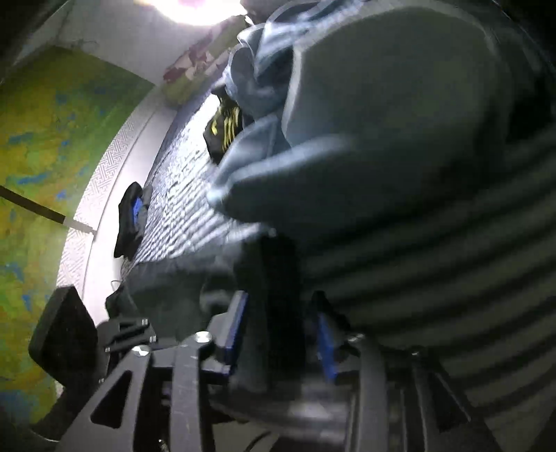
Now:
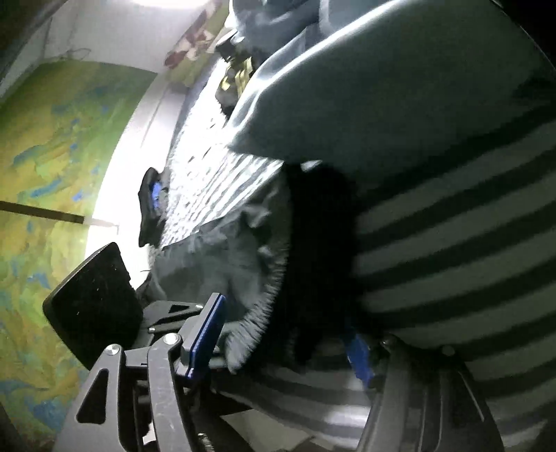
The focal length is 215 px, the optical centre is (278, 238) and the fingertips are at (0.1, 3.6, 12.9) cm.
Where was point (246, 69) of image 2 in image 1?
[234, 117]
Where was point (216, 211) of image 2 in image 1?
[192, 242]
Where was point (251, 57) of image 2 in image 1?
[238, 108]
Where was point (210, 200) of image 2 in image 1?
[188, 229]
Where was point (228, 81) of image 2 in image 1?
[217, 126]
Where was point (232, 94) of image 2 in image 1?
[218, 140]
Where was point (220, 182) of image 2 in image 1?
[198, 215]
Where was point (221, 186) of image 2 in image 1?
[199, 220]
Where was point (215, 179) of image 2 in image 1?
[194, 212]
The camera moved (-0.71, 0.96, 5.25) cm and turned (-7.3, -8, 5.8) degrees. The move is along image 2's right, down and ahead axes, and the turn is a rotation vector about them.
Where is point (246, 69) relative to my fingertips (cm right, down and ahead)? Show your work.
Same point in image 1: (234, 117)
Lens distortion: too large to triangulate
Depth by eye ≈ 18.9 cm
Right of the camera ≈ -3.7 cm
Down from the camera ≈ -19.6 cm
From the fingertips = (right, down, depth) - fingertips = (-3.7, -19.6, 18.9) - (0.1, 3.6, 12.9) = (-3.8, -23.2, 6.0) cm
If I closed now, would that point be between the fingertips? no
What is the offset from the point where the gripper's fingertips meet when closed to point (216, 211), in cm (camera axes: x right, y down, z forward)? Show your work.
Same point in image 1: (192, 242)
Lens distortion: too large to triangulate
Depth by eye ≈ 26.8 cm
Right of the camera ≈ -8.0 cm
Down from the camera ≈ -3.4 cm
From the fingertips = (right, down, depth) - fingertips = (-8.0, -3.4, 26.8) - (0.1, 3.6, 12.9) = (-8.1, -7.0, 13.9) cm
If I closed now, would that point be between the fingertips? no
